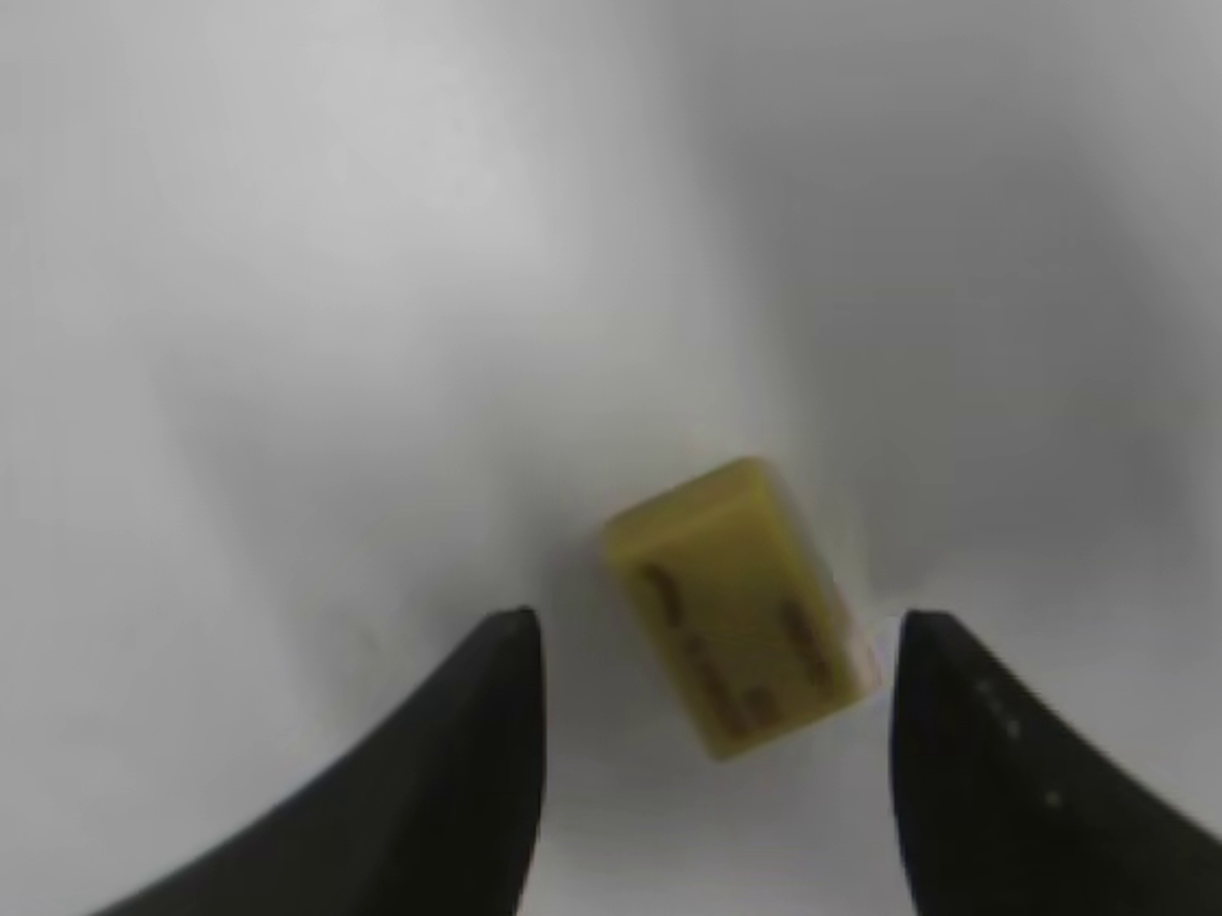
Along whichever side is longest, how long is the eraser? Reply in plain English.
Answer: Around 3.4 centimetres, longest side.
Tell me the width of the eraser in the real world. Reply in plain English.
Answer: Something like 2.3 centimetres.
